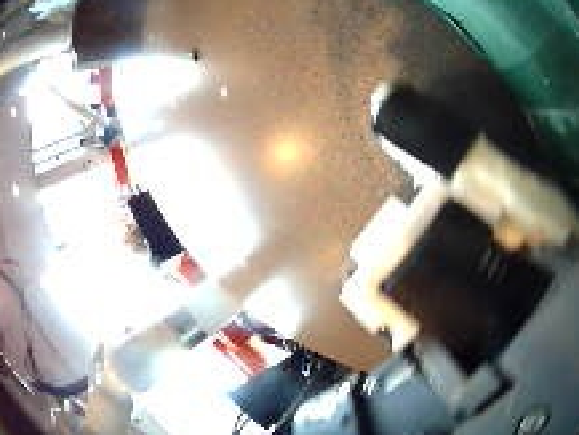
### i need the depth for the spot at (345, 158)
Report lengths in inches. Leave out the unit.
2.5

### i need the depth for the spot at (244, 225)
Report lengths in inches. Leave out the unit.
5.3

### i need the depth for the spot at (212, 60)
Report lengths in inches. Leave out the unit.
3.3

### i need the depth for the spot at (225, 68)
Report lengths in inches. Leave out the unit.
3.2

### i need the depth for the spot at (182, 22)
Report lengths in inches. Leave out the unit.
3.3

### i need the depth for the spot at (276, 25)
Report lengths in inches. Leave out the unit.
2.1

